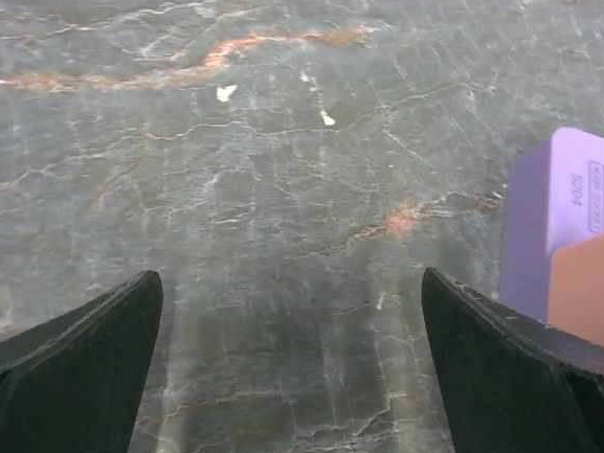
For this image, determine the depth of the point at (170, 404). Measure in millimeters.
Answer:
156 mm
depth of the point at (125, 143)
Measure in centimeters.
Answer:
18.7 cm
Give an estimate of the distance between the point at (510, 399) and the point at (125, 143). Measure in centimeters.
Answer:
16.6 cm
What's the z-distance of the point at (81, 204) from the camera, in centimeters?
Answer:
17.5 cm
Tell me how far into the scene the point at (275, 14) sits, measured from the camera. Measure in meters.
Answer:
0.225 m
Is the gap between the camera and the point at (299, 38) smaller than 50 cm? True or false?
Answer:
true
